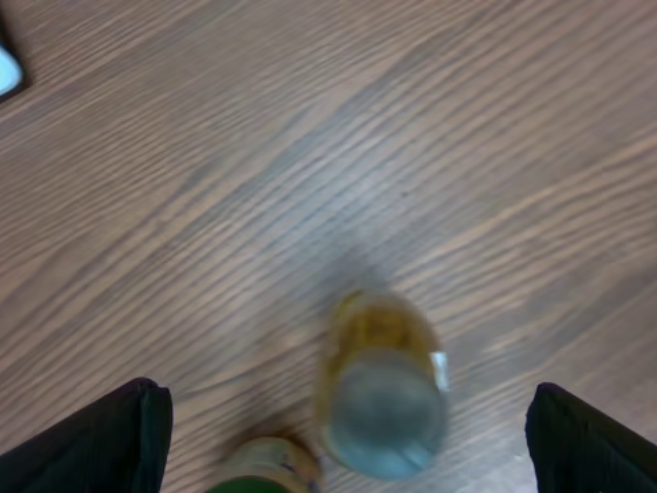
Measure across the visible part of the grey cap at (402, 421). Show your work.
Real size ≈ 2.9 cm
Edges: (333, 393), (442, 438)
Size in pixels = √((442 − 333)² + (438 − 393)²) = 118 px
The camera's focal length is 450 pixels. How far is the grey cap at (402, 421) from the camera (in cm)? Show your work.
Distance = focal length × real size ÷ size in pixels = 450 × 2.9 ÷ 118 = 11.1 cm
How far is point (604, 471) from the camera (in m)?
0.07
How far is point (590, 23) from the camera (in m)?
0.28
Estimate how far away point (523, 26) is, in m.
0.29
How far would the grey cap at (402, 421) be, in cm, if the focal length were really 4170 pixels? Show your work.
Distance = focal length × real size ÷ size in pixels = 4170 × 2.9 ÷ 118 = 102.5 cm
